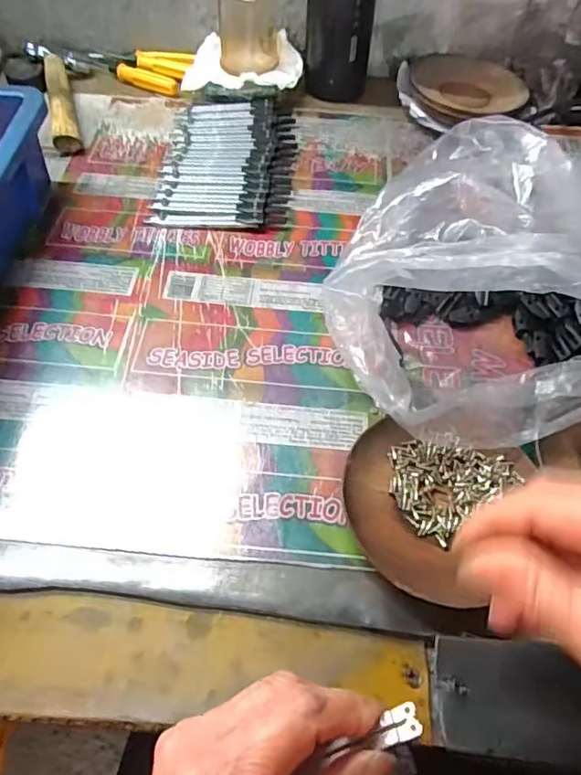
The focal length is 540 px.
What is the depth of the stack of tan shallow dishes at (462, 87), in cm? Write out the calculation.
Opposite edges: (411, 87), (527, 87)
Physical span ≈ 12.1 cm
Span in pixels = 527 - 411 = 116 px
Depth = focal length · physical span / span in pixels = 540 · 12.1 / 116 = 56.3 cm
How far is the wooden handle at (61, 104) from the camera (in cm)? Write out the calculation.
Opposite edges: (50, 53), (71, 156)
Physical span ≈ 10.2 cm
Span in pixels = √((71 - 50)² + (156 - 53)²) = 105 px
Depth = focal length · physical span / span in pixels = 540 · 10.2 / 105 = 52.5 cm
